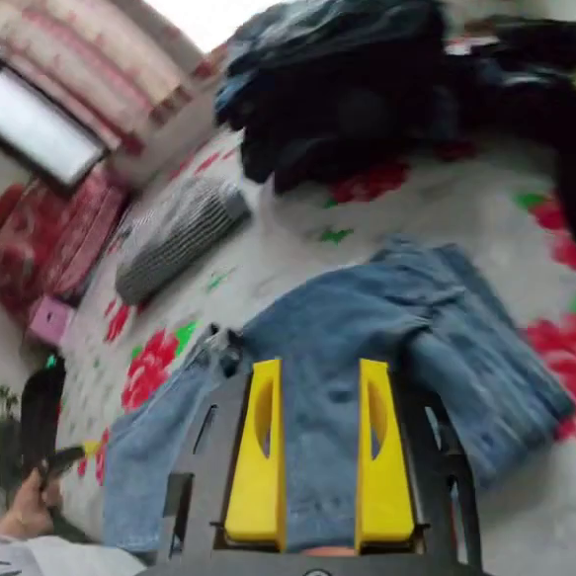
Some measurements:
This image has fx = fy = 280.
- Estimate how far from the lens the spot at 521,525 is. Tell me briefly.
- It's 0.11 metres away.
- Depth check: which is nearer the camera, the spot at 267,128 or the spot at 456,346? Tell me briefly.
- The closer one is the spot at 456,346.
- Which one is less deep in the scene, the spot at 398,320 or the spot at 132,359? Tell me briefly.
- The spot at 398,320 is in front.
